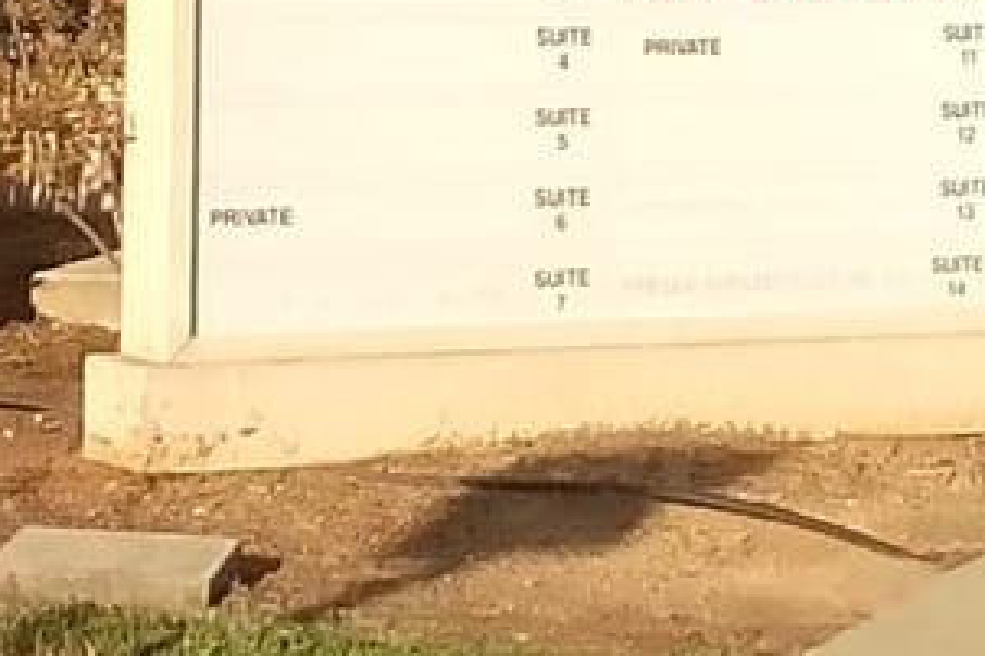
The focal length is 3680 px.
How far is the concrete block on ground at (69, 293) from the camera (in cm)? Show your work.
Edges: (28, 293), (120, 293)
Actual size ~ 25.3 cm
Size in the image = 120 - 28 = 92 px
Distance = focal length * actual size / size in the image = 3680 * 25.3 / 92 = 1012.0 cm
